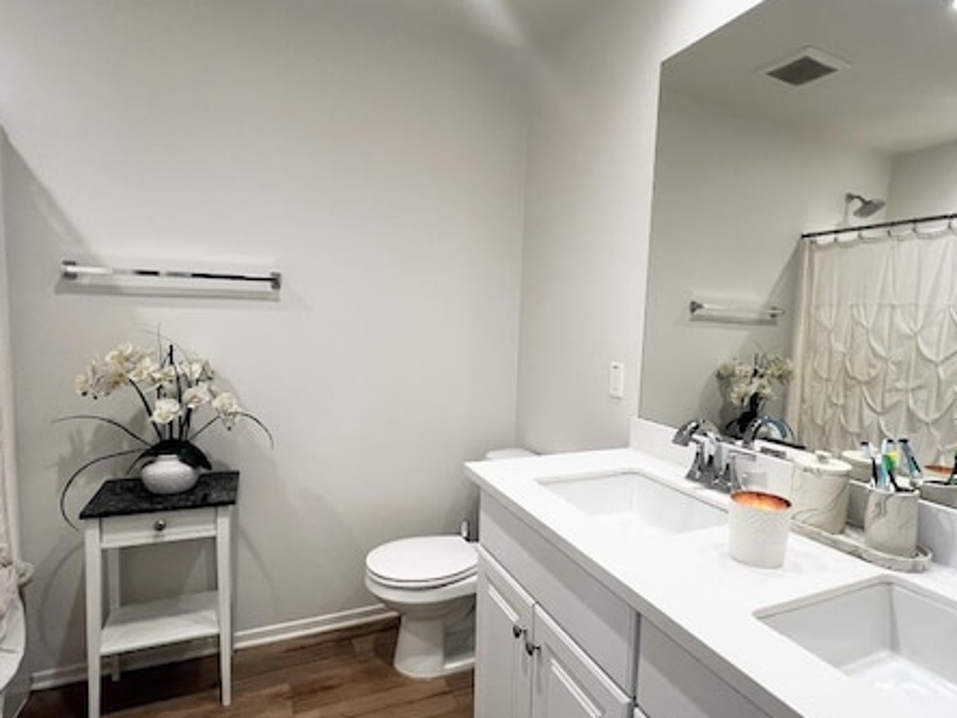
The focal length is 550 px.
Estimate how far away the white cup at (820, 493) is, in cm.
114.3
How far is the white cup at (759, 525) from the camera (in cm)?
99.9
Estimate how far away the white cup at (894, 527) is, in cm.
101.6
